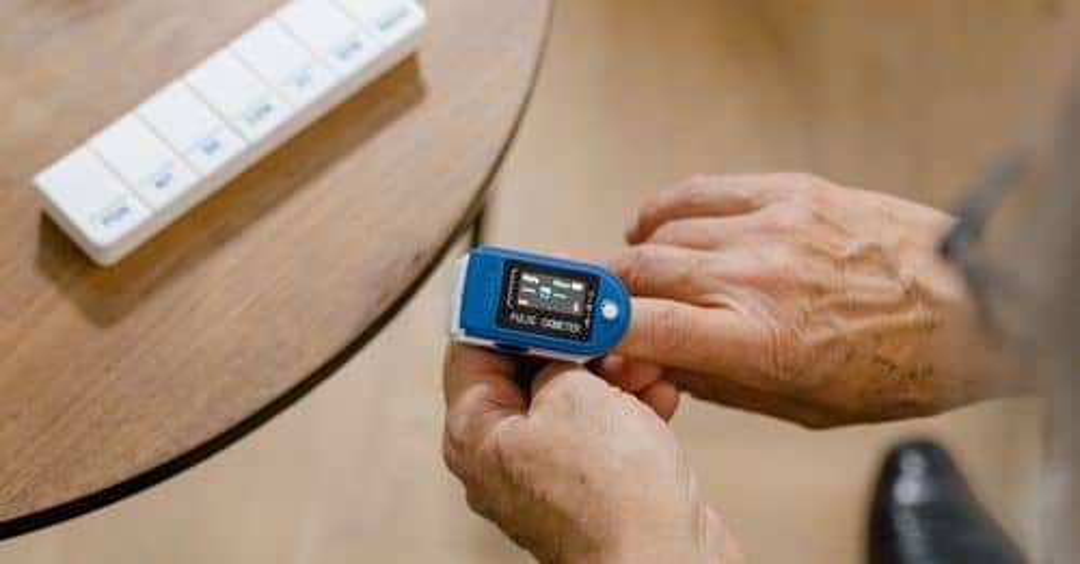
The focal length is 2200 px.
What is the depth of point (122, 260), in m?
0.695
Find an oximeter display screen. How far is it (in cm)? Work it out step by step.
Pixel: (547, 301)
Edge pixels: (504, 290), (590, 312)
Span in the image = √((590 - 504)² + (312 - 290)²) = 89 px
True span ≈ 2.8 cm
Depth = focal length × true span / span in the image = 2200 × 2.8 / 89 = 69.2 cm
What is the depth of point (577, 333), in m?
0.706
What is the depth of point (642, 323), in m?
0.729
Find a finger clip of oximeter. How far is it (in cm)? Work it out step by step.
Pixel: (536, 305)
Edge pixels: (452, 292), (629, 318)
Span in the image = √((629 - 452)² + (318 - 292)²) = 179 px
True span ≈ 5.7 cm
Depth = focal length × true span / span in the image = 2200 × 5.7 / 179 = 70.1 cm
